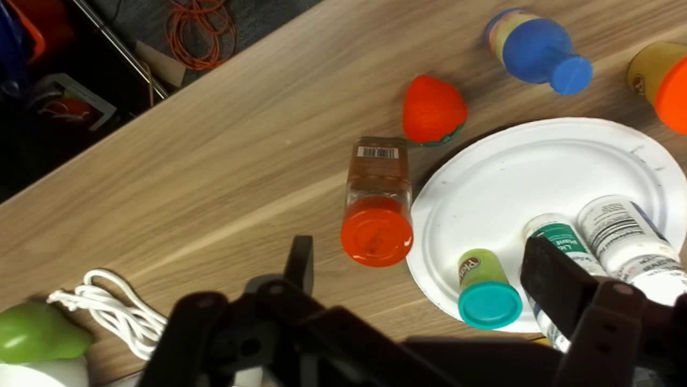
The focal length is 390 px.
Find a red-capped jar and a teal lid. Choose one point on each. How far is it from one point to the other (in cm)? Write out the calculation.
Red-capped jar: pixel (375, 227), depth: about 22.8 cm
Teal lid: pixel (490, 302), depth: about 32.5 cm
Offset across the image: about 12.3 cm
Depth offset = 32.5 - 22.8 = 9.7 cm
Distance = sqrt(offset across the image^2 + depth offset^2) = sqrt(12.3^2 + 9.7^2) = 15.7 cm
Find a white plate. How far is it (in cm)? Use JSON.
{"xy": [554, 163], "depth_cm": 30.9}
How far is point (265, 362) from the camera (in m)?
0.115
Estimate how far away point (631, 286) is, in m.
0.116
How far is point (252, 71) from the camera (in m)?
0.297
